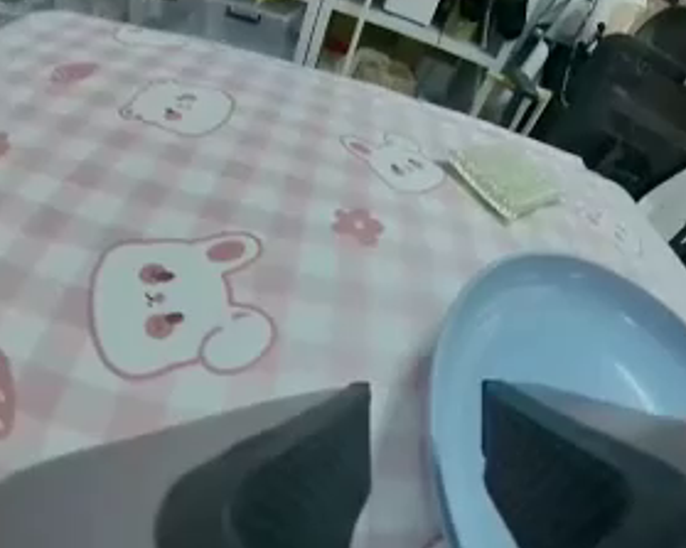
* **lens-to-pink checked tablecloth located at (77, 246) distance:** 17.3 cm
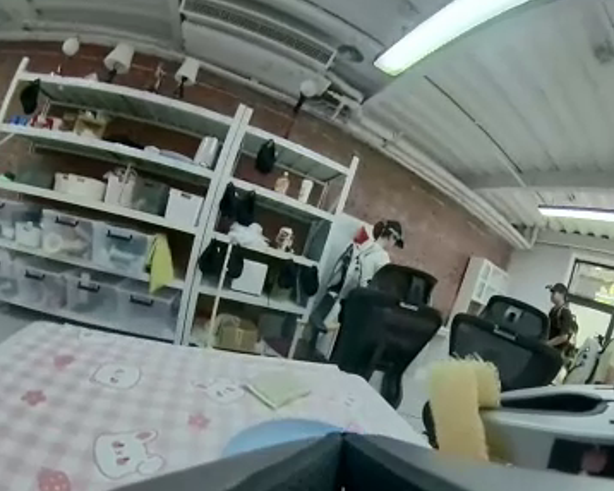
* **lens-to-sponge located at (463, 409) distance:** 10.3 cm
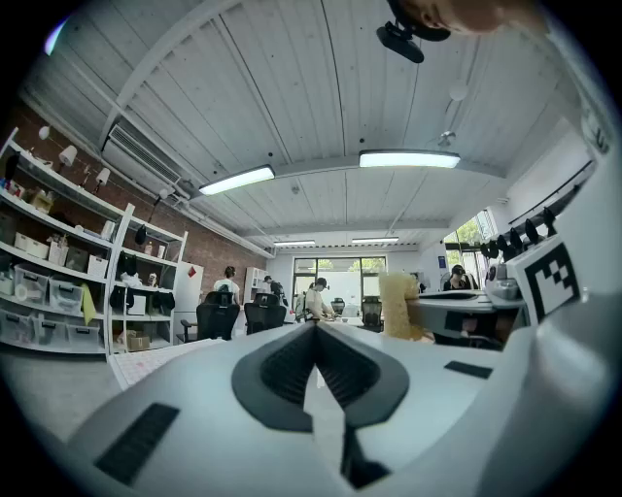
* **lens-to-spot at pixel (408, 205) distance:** 246.8 cm
